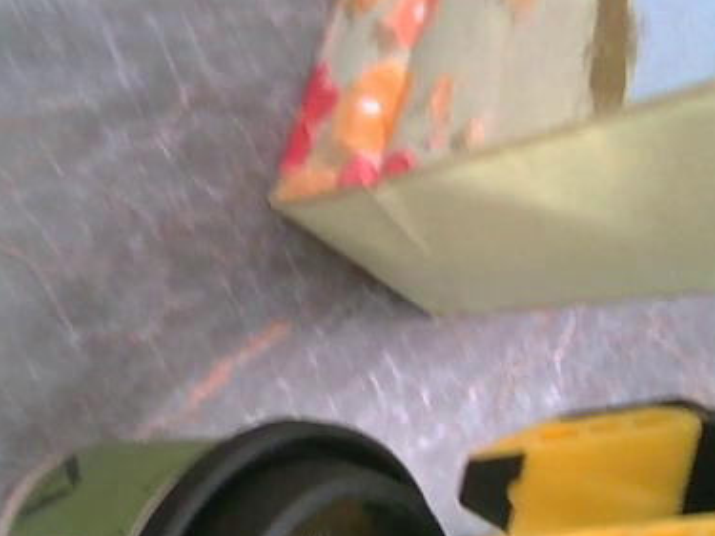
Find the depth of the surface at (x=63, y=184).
24 centimetres
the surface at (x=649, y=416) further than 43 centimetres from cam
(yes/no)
no
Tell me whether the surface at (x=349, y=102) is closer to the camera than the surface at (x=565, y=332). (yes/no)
yes
